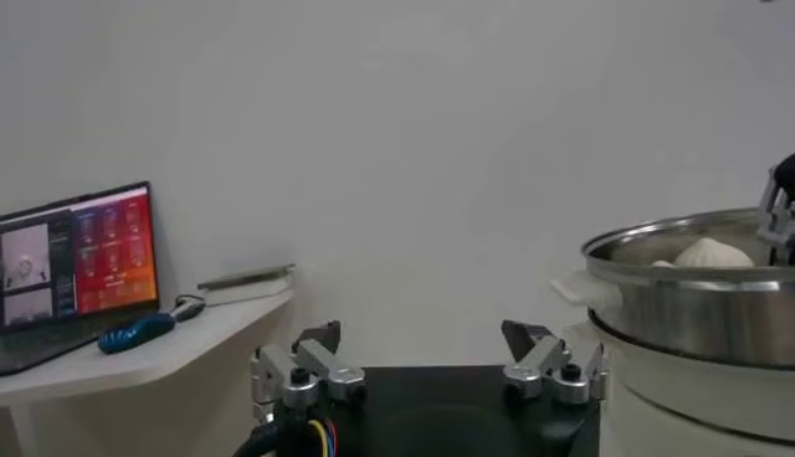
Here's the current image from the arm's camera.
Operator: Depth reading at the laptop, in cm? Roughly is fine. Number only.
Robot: 75
